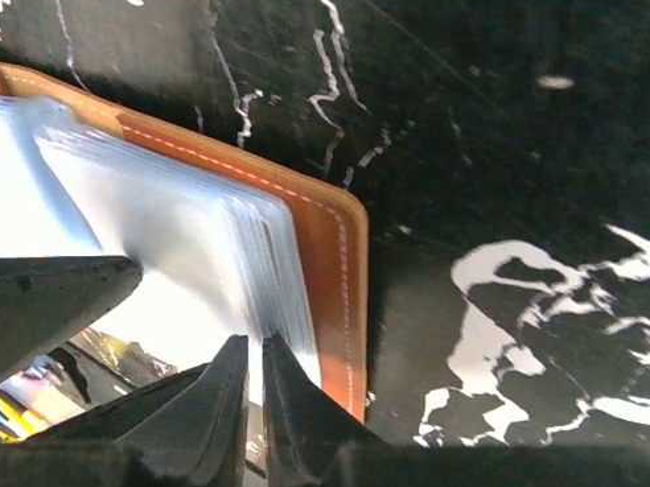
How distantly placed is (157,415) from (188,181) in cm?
5.0

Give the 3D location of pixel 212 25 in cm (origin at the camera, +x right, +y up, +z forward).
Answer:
(-1.9, 3.7, 9.6)

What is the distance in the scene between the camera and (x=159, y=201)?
0.125m

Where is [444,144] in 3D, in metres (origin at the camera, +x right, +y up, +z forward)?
(0.018, 0.015, 0.090)

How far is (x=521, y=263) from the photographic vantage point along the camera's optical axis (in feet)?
0.323

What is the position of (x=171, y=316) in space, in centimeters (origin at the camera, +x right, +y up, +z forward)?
(-4.7, -2.2, 17.1)

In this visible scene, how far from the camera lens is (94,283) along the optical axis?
5.76 inches

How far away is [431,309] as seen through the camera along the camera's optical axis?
11.9 cm

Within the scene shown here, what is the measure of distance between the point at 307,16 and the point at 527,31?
3.1 centimetres

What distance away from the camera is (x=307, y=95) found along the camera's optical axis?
3.80 inches

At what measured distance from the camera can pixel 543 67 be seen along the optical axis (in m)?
0.075

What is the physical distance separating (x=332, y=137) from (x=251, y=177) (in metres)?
0.019

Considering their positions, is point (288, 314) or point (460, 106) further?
point (288, 314)

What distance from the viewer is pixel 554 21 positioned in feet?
0.231

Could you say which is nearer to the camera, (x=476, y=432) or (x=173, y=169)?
(x=173, y=169)

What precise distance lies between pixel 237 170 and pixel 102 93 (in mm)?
41

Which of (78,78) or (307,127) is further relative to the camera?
(78,78)

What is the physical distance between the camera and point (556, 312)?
0.102 metres

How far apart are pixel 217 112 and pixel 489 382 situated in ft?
0.263

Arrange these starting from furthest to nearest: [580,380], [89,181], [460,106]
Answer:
[89,181], [580,380], [460,106]

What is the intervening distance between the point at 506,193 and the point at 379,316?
0.049 metres

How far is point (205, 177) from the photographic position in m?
0.116

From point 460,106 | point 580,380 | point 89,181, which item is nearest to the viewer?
point 460,106
